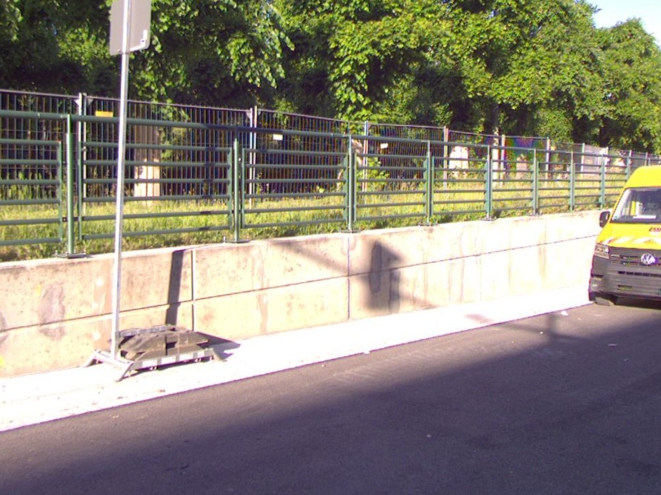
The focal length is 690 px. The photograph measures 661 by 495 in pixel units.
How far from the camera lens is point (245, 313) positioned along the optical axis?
7263 mm

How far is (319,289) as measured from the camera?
8197 millimetres

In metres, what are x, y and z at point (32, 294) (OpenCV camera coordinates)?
(-2.43, 0.38, 5.36)

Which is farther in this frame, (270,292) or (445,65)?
(445,65)

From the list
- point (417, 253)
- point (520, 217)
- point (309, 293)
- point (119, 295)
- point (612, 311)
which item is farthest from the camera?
point (520, 217)

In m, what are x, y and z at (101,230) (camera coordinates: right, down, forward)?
(-2.55, -0.18, 7.40)

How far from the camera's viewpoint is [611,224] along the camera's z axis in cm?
1252

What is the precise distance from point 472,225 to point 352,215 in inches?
74.0

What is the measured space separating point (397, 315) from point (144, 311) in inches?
152

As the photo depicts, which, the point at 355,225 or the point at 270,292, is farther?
the point at 355,225

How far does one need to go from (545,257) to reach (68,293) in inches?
387

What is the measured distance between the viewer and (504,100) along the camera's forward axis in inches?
1207

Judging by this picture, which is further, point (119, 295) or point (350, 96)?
point (350, 96)

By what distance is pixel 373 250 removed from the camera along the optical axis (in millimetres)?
9001

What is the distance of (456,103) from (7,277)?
22.7 m

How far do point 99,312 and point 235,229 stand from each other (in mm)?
1973

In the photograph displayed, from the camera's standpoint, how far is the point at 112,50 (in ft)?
18.5

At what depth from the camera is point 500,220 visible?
11.8m

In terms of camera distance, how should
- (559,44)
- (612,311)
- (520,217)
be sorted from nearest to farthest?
1. (612,311)
2. (520,217)
3. (559,44)

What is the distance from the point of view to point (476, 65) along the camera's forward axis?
24857 mm

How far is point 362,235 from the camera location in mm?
8834

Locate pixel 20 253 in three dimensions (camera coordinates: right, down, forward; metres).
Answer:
(-2.89, 0.06, 6.10)

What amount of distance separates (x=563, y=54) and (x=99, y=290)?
28913 mm
